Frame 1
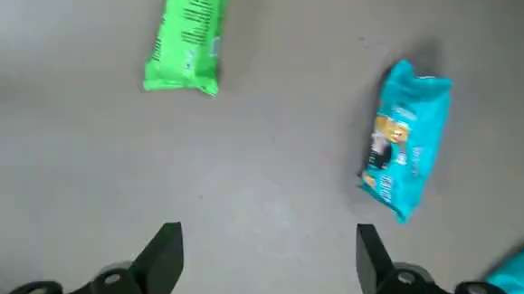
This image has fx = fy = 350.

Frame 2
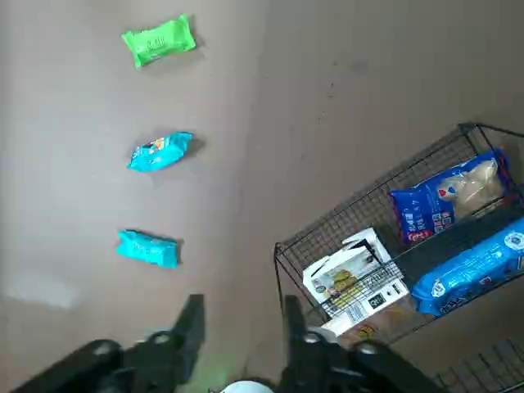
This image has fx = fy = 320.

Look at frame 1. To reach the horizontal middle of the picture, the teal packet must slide left.
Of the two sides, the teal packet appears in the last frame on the left.
